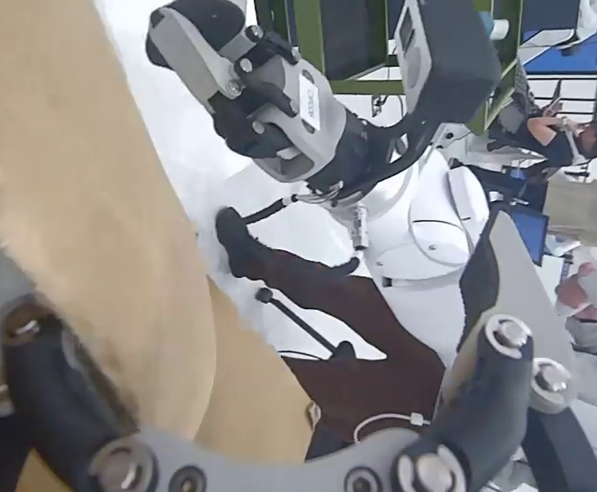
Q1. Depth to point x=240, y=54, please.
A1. 8.7 inches

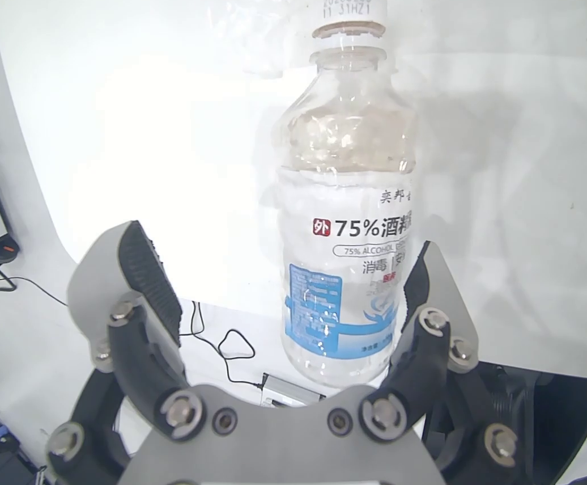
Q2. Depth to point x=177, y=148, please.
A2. 7.2 inches

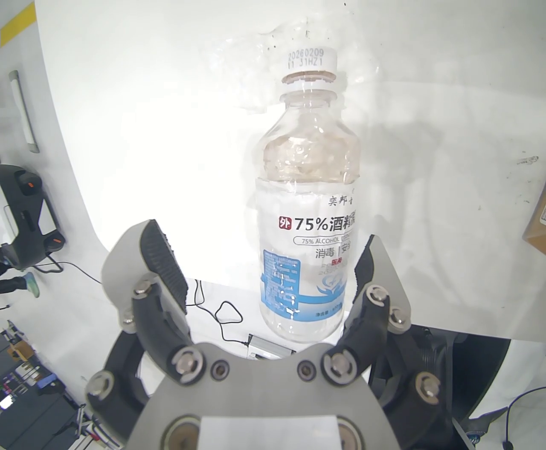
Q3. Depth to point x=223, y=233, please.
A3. 8.1 inches

